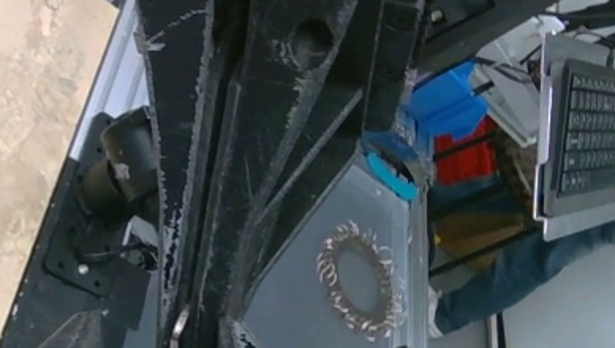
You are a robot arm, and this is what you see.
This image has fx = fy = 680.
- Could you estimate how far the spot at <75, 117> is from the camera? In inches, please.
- Around 27.5 in
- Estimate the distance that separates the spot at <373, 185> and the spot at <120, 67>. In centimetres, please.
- Around 46.1 cm
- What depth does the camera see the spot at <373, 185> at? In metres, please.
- Around 1.080 m
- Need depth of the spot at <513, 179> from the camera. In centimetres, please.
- Around 209.0 cm
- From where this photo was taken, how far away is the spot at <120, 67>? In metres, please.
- Around 0.775 m
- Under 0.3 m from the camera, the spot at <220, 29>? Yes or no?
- Yes
